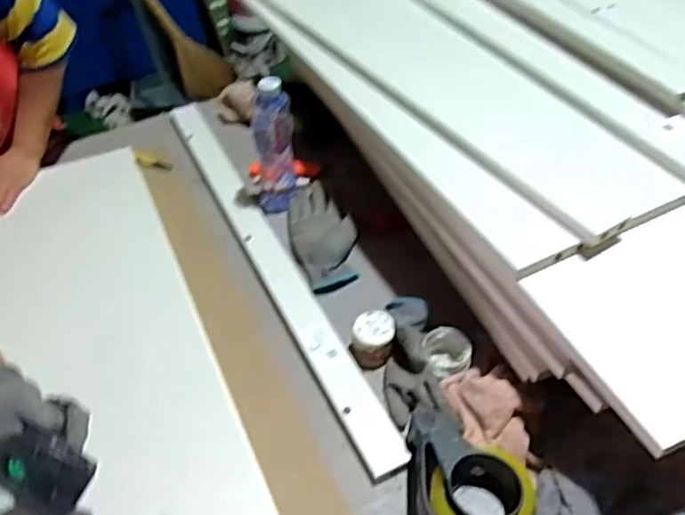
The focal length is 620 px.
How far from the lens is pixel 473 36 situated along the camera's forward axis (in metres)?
1.013

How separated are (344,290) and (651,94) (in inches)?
19.56

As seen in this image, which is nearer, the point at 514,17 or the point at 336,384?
the point at 336,384

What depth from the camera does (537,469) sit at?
70.0 centimetres

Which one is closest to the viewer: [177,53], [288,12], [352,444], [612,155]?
[352,444]

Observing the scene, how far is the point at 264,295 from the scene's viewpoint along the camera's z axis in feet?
2.882

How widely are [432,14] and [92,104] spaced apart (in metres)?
1.724

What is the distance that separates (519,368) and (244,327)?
1.172ft

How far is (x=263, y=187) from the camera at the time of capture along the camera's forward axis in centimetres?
101.9

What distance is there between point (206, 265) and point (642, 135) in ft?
2.040

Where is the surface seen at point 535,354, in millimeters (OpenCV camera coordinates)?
(216, 108, 696)

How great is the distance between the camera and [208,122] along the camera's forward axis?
1.172 m

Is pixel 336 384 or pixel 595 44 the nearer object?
pixel 336 384

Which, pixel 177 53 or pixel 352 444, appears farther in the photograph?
pixel 177 53

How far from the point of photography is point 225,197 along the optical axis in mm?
1027

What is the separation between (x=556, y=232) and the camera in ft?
2.330

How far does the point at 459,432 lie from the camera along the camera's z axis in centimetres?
70.3

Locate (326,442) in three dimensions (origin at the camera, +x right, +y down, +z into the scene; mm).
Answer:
(-20, 219, 737)

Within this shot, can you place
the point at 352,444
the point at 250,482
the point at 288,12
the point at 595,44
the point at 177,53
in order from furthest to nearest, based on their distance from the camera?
the point at 177,53 → the point at 288,12 → the point at 595,44 → the point at 352,444 → the point at 250,482

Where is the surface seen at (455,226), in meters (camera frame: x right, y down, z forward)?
(0.140, -0.038, 0.772)

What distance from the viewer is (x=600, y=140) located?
2.746ft

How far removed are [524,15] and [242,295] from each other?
0.649m

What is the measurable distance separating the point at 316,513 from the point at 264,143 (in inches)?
20.84
